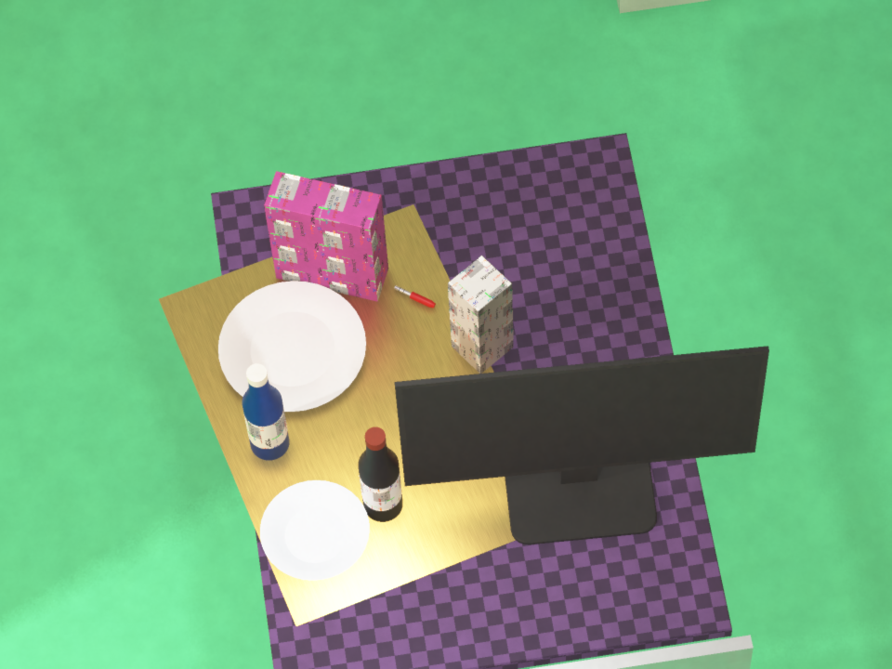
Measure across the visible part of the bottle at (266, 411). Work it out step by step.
Actual size ≈ 5.8 cm
Opposite edges: (245, 415), (283, 408)
Size in the image = √((283 - 245)² + (415 - 408)²) = 39 px
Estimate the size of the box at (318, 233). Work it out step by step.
Actual size ≈ 19.0 cm
Opposite edges: (266, 222), (385, 249)
Size in the image = √((385 - 266)² + (249 - 222)²) = 122 px
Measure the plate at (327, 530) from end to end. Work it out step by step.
Actual size ≈ 16.3 cm
Opposite edges: (260, 530), (369, 530)
Size in the image = 369 - 260 = 109 px
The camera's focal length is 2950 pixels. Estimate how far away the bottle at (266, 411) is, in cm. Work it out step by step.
Depth = focal length · actual size / size in the image = 2950 · 5.8 / 39 = 438.7 cm
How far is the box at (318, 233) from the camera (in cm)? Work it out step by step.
Depth = focal length · actual size / size in the image = 2950 · 19.0 / 122 = 459.4 cm
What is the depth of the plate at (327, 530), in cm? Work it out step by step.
Depth = focal length · actual size / size in the image = 2950 · 16.3 / 109 = 441.1 cm
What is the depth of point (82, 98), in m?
5.582
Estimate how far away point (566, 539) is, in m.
4.404
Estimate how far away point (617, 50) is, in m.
5.595
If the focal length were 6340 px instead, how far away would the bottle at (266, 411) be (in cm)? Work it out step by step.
Depth = focal length · actual size / size in the image = 6340 · 5.8 / 39 = 942.9 cm
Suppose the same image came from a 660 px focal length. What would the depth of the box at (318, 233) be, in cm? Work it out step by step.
Depth = focal length · actual size / size in the image = 660 · 19.0 / 122 = 102.8 cm
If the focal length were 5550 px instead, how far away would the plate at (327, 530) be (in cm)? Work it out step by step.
Depth = focal length · actual size / size in the image = 5550 · 16.3 / 109 = 830.0 cm
